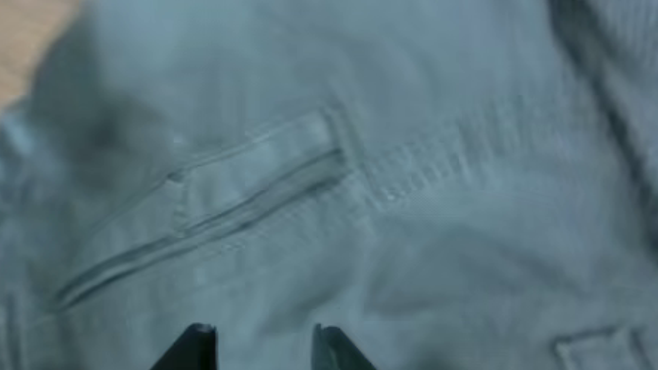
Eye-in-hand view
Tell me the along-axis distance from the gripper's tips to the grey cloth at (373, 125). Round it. Approx. 7 cm.
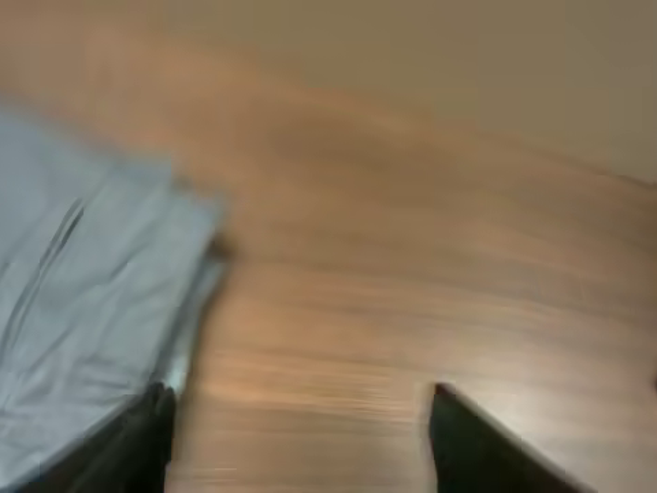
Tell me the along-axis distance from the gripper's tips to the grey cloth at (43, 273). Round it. Approx. 21 cm.
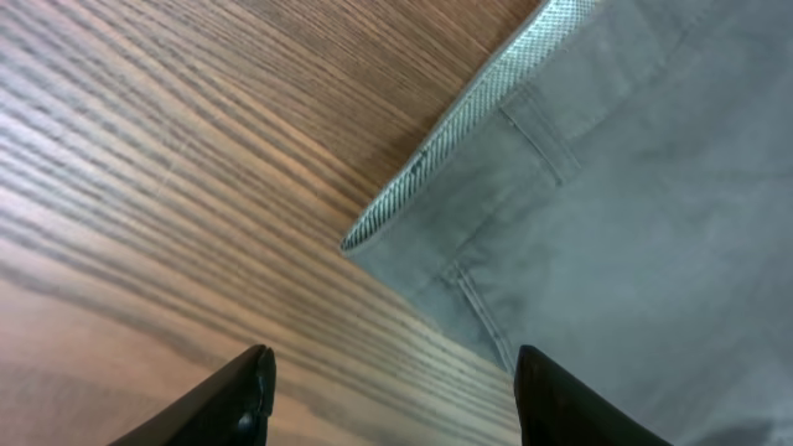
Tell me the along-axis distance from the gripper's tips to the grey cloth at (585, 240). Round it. Approx. 11 cm.
